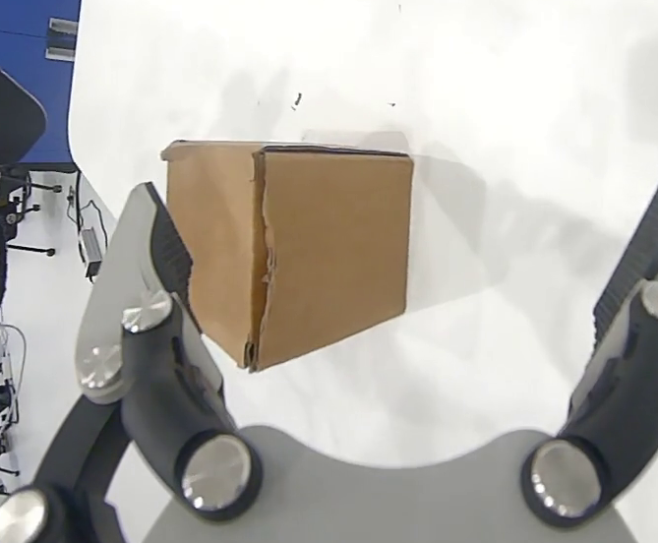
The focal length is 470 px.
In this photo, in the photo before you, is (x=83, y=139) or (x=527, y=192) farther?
(x=83, y=139)

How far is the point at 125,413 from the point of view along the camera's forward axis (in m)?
0.081

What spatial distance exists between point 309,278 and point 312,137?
0.108m

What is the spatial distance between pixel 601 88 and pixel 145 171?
39.8 cm

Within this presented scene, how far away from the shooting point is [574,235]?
0.164m

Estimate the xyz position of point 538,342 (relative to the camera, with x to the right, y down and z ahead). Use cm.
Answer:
(8.3, 2.8, 18.4)

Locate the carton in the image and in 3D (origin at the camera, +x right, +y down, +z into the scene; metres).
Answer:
(290, 248), at (-0.011, -0.008, 0.179)

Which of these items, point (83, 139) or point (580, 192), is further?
point (83, 139)

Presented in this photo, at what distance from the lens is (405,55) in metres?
0.205

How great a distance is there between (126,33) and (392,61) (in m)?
0.368

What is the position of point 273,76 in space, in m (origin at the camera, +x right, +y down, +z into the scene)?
(-0.031, -0.121, 0.284)

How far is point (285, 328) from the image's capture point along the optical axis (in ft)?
0.613

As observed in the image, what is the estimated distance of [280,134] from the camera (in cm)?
28.5

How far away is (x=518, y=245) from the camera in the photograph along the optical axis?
7.13 inches

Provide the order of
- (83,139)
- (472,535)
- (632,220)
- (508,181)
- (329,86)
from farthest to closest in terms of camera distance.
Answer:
1. (83,139)
2. (329,86)
3. (508,181)
4. (632,220)
5. (472,535)

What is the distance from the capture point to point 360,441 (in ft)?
0.903

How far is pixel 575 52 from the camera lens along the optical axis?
0.485 ft

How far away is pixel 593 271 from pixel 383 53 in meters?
0.137
